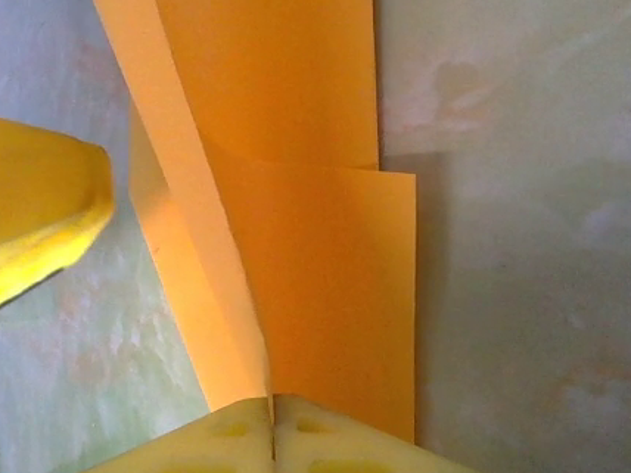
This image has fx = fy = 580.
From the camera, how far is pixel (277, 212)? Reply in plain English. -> Looks like 9.5cm.
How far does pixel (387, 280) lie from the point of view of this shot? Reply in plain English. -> Roughly 8.8cm from the viewpoint.
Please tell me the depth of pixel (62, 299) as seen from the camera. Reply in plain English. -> I'd say 21.6cm.
